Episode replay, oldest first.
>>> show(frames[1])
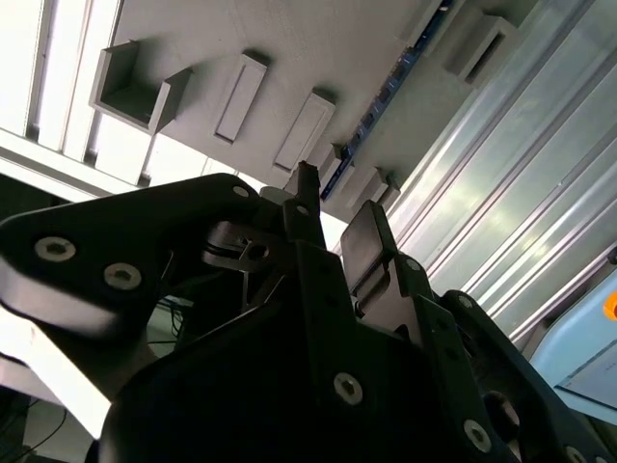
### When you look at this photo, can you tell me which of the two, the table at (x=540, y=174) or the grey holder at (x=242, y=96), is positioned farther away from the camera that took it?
table

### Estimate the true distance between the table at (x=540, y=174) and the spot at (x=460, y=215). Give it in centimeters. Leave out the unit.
6.2

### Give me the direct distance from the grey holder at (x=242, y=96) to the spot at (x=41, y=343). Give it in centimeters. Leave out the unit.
19.7

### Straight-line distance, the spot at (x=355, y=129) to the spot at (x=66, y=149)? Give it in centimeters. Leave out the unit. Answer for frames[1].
20.7

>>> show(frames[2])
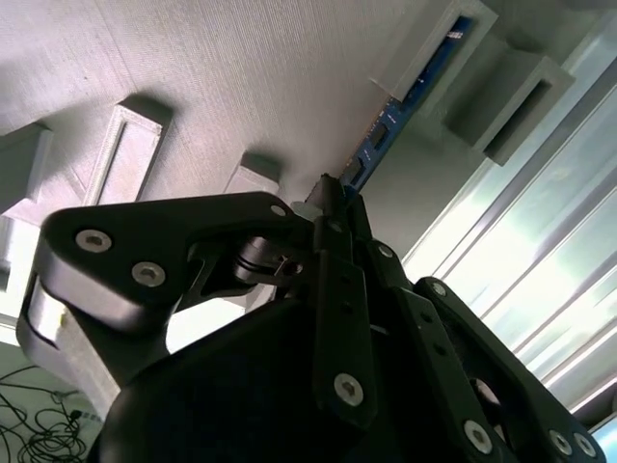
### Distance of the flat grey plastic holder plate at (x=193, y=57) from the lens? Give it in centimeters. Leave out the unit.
13.5

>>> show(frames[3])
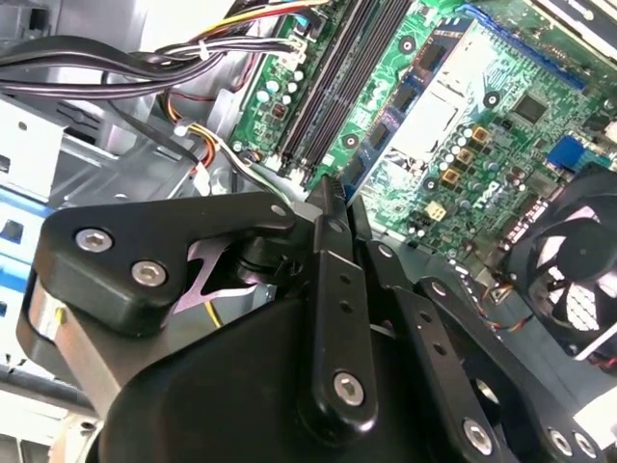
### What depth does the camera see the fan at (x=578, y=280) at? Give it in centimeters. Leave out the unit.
22.1

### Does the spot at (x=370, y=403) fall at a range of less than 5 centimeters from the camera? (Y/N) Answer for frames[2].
N

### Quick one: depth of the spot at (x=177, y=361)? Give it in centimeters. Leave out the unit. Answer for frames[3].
6.5

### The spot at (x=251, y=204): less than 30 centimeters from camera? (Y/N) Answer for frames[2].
Y

